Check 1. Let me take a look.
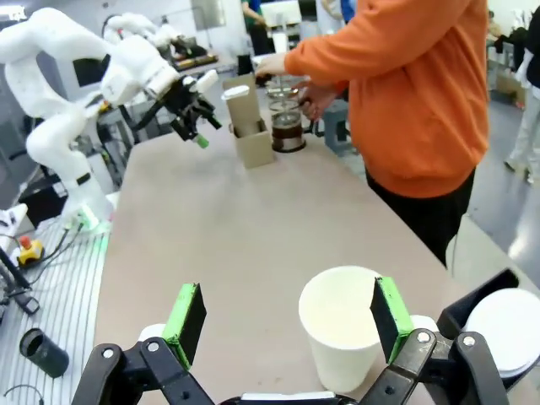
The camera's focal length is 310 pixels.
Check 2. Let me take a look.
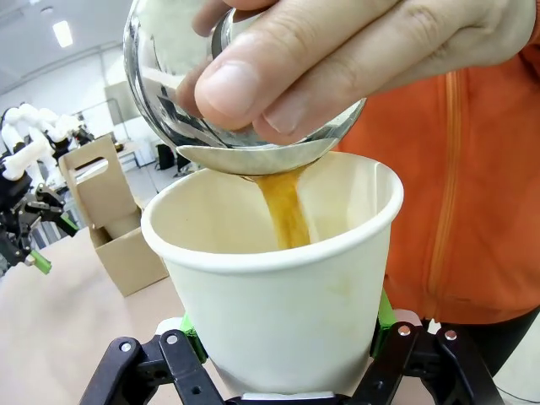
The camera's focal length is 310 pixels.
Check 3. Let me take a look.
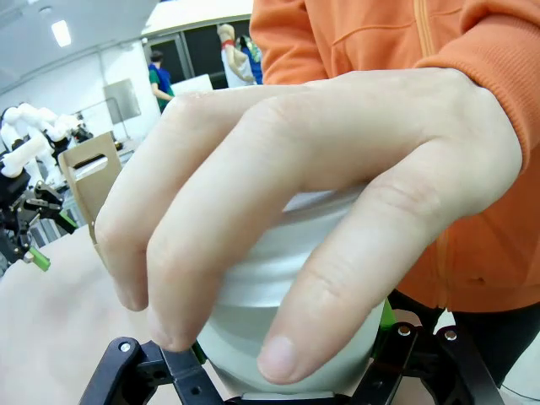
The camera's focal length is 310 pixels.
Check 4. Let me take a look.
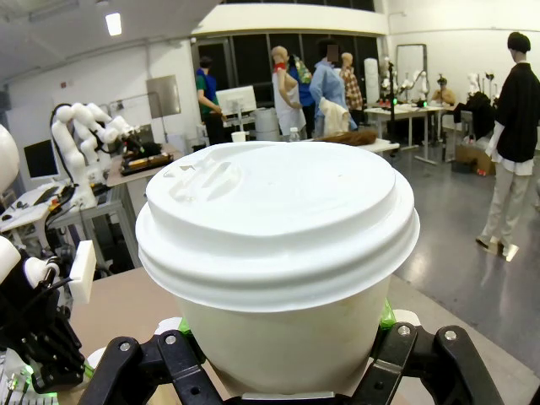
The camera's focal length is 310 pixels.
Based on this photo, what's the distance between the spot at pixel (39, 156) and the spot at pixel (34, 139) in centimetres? I'd say 330.6 centimetres.
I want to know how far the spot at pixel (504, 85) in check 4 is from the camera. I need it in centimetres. Close to 154.9 centimetres.
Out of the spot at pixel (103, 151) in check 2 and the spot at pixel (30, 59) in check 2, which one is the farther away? Looks like the spot at pixel (30, 59) in check 2.
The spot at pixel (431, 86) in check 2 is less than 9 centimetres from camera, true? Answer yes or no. no
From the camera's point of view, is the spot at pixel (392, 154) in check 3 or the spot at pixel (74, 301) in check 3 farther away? The spot at pixel (74, 301) in check 3 is further.
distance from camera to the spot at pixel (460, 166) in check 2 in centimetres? Approximately 20.8 centimetres.
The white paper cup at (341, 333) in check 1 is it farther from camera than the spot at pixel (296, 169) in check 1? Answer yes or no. no
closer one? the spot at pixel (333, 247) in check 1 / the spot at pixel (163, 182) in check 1 the spot at pixel (333, 247) in check 1
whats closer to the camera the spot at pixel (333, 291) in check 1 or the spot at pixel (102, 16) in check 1 Closer: the spot at pixel (333, 291) in check 1
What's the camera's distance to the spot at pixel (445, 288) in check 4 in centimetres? It's roughly 181.1 centimetres from the lens.
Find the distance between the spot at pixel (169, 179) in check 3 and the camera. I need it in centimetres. Roughly 7.5 centimetres from the viewpoint.
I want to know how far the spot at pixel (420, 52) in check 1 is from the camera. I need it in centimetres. 43.9 centimetres, roughly.
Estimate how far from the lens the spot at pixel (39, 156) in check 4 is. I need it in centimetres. 232.8 centimetres.
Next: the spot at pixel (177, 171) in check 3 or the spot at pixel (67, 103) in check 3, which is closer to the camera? The closer one is the spot at pixel (177, 171) in check 3.
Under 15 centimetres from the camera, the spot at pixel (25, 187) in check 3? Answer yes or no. no
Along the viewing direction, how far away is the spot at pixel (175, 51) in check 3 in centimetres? About 549.7 centimetres.
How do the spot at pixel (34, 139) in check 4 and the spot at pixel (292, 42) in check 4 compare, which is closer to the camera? Going with the spot at pixel (34, 139) in check 4.
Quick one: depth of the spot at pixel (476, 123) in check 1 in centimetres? It's about 49.4 centimetres away.
